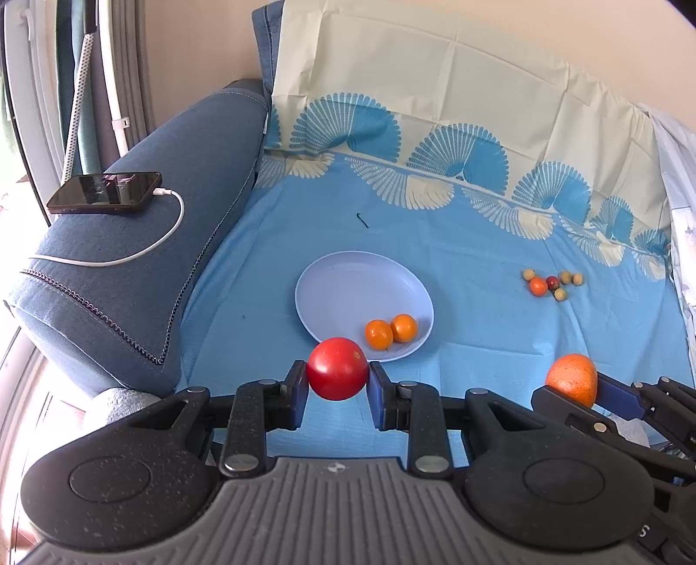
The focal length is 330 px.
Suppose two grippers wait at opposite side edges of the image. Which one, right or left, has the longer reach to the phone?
right
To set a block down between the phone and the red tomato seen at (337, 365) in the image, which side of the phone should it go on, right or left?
right
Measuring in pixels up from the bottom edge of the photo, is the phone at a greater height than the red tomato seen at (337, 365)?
yes
